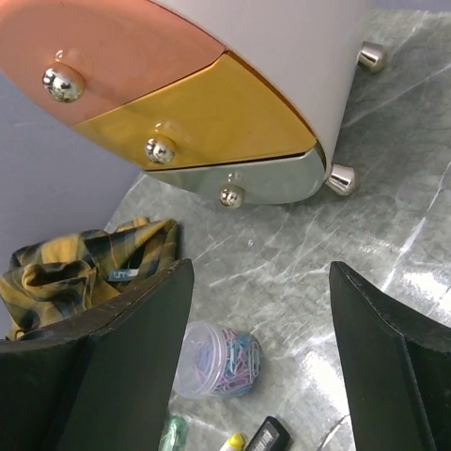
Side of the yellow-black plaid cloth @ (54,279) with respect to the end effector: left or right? Left
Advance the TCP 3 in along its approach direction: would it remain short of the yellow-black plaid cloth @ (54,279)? Yes
